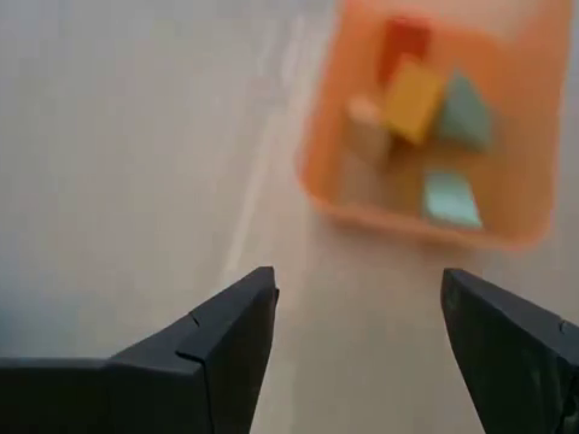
Find the depth of the point at (4, 119). I need it in centimetres.
30 cm.

Estimate depth: the point at (333, 316). I need it in centimetres.
25 cm.

Say the depth of the point at (560, 376). I need it in centimetres.
6 cm.

Give the depth of the point at (392, 293) relative to the camera. I need it in centimetres.
25 cm.

how far between the point at (438, 187) and the point at (170, 269)
I need it in centimetres.
18 cm.

